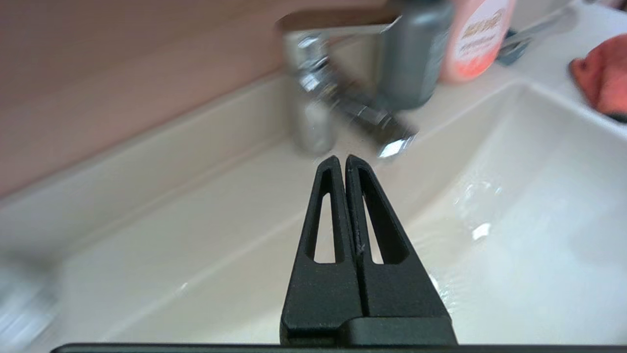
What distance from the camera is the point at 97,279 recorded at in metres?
0.34

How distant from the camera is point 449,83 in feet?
1.38

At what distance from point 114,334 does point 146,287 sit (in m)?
0.05

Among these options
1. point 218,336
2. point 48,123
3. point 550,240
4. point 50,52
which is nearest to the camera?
point 50,52

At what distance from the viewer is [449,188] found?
0.46 m

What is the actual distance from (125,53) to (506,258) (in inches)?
19.01

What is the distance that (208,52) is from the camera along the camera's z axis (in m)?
0.31

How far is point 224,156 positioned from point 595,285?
470 mm

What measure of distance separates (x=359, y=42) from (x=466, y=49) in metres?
0.13

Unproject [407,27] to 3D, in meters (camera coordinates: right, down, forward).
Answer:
(0.095, -0.150, 0.318)

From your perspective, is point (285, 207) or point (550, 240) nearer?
point (285, 207)

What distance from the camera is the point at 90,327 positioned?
30.6 centimetres

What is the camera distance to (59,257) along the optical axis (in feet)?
1.12

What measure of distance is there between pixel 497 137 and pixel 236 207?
1.249 feet

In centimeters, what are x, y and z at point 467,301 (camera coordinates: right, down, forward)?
(19.2, 15.6, 38.6)

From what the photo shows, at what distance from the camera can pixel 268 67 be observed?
1.164ft

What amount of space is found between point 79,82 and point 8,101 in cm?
5.0

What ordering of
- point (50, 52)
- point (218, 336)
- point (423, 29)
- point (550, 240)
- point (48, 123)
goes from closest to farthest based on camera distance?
point (50, 52) < point (48, 123) < point (423, 29) < point (218, 336) < point (550, 240)

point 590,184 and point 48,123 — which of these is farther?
point 590,184

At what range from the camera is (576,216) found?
404 millimetres

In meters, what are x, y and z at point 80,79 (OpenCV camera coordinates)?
(-0.195, -0.081, 0.262)

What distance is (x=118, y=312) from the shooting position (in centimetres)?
31.0

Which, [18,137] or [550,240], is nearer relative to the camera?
[18,137]
